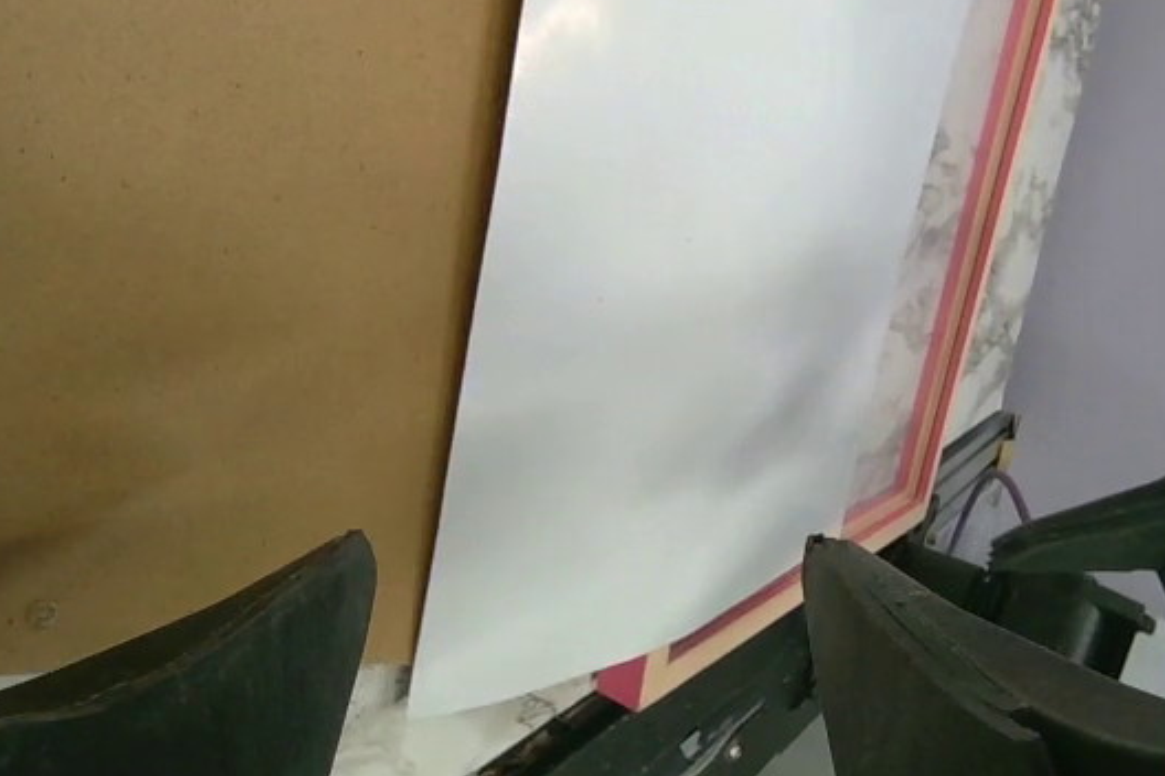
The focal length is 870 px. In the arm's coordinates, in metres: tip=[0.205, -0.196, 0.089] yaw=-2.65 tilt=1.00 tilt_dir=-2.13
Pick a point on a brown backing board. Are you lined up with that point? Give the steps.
Brown backing board: at (210, 131)
Where the gripper would land if lowered vertically: (318, 448)
Error right in the picture ≈ -0.012 m
Error up in the picture ≈ 0.067 m
Picture right, in the arm's axes = (cos(yaw), sin(yaw)) = (cos(-2.65), sin(-2.65)) = (-0.882, -0.472)
Picture up, in the arm's axes = (-sin(yaw), cos(yaw)) = (0.472, -0.882)
Move = error right × picture right + error up × picture up = -0.012 × (-0.882, -0.472) + 0.067 × (0.472, -0.882) = (0.042, -0.053) m
New position = tip + move = (0.205, -0.196) + (0.042, -0.053) = (0.247, -0.249) m
Length of the move = √(0.042² + (-0.053)²) = 0.068 m
Lined up (within 0.02 m)? 0.068 ≥ 0.02, so no
